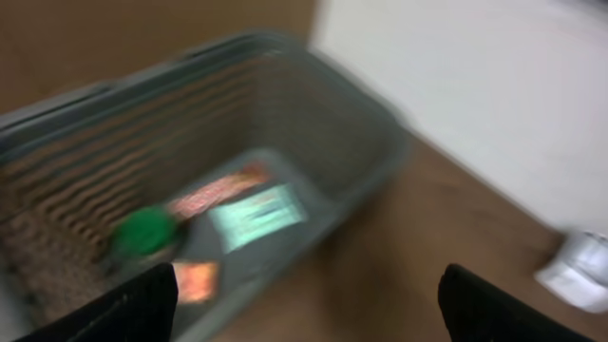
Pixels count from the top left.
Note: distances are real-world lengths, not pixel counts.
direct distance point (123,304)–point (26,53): 48.5cm
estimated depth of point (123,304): 7.1cm
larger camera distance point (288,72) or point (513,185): point (513,185)
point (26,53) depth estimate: 39.1cm
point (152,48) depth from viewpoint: 49.1cm
